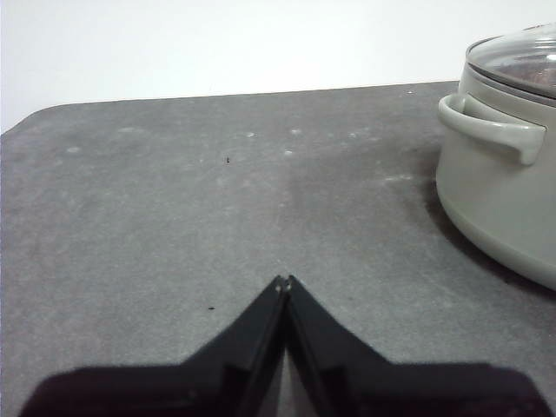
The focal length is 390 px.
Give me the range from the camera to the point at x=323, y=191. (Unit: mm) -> 414
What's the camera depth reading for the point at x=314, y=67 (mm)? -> 710
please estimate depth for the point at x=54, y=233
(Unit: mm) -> 367
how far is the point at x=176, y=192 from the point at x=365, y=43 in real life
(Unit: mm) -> 462
